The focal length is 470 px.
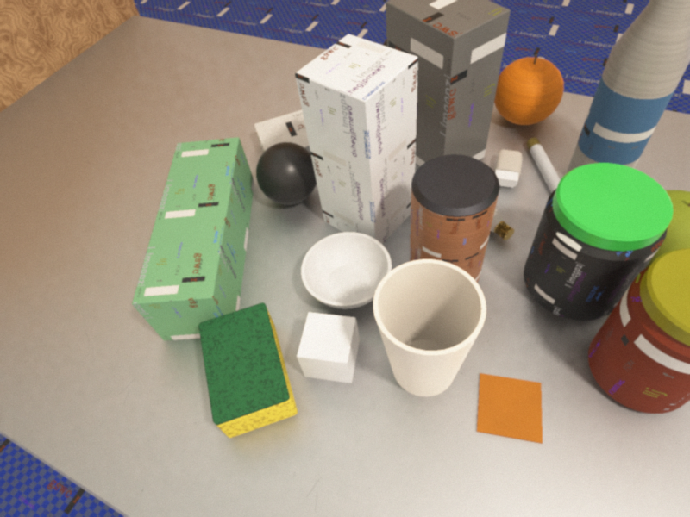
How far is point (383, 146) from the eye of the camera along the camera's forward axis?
39.0 centimetres

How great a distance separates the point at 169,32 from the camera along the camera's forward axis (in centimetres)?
80.0

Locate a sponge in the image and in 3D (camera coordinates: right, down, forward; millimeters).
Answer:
(245, 370), at (-78, 88, 373)

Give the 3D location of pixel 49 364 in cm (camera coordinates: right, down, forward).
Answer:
(-27.3, 9.8, 43.9)

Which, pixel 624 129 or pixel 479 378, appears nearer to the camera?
pixel 479 378

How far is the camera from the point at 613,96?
1.370 feet

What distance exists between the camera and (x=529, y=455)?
0.352 meters

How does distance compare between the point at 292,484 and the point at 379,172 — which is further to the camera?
the point at 379,172

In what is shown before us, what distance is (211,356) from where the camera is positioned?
38.3 cm

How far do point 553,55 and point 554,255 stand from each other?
1762 millimetres

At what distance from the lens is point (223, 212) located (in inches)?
17.32

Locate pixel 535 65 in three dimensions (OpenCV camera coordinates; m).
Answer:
(0.210, -0.213, 0.523)

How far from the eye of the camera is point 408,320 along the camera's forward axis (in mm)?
388

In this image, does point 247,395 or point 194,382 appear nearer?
point 247,395

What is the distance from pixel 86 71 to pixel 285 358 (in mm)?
618

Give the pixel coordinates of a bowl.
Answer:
(345, 269)

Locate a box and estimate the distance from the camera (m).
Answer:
[197, 239], 0.423 m

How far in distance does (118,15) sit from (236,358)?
739mm

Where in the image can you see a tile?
(510, 407)

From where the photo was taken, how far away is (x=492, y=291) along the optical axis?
1.440ft

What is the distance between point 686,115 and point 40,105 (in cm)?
86.7
